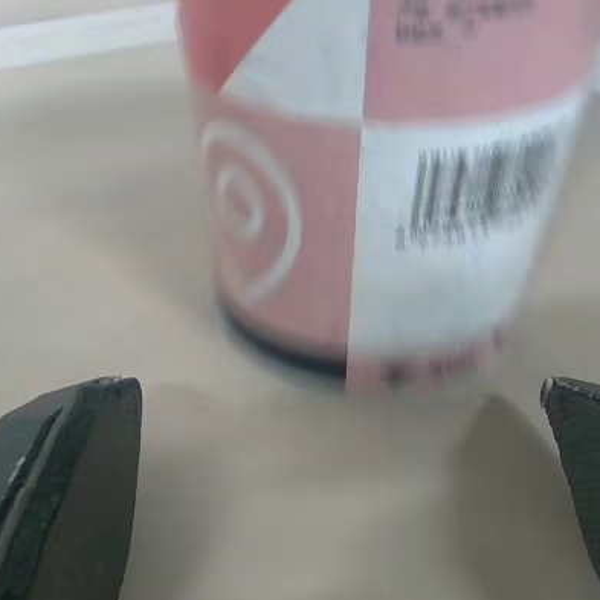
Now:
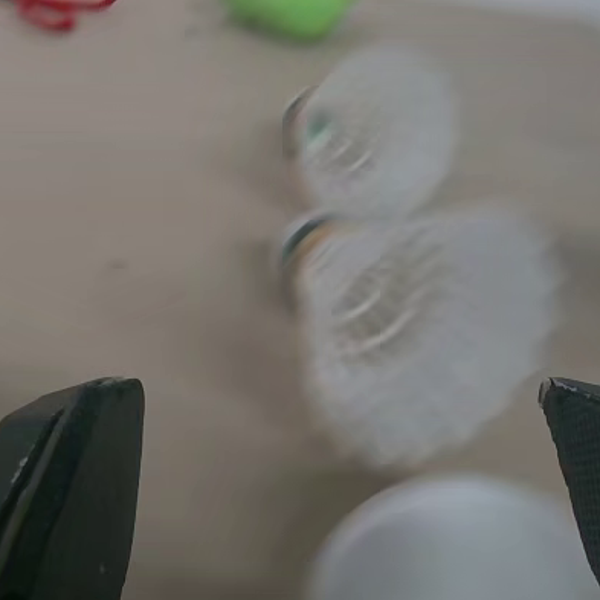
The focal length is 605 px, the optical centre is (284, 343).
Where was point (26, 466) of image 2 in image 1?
on the gripper
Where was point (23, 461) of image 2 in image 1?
on the gripper
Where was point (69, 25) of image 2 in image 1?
out of view
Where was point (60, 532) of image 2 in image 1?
on the gripper
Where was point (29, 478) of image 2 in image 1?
on the gripper
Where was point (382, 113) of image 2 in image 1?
out of view
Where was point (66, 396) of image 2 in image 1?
on the gripper
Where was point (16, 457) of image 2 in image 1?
on the gripper
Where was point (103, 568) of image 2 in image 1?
on the gripper
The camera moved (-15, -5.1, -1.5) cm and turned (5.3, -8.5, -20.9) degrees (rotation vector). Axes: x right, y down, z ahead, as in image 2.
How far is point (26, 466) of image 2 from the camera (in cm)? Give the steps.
In image 1: it moves with the camera, so can't triangulate
Estimated depth ≈ 6.6 cm
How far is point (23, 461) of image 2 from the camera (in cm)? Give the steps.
In image 1: it moves with the camera, so can't triangulate
Estimated depth ≈ 6.7 cm
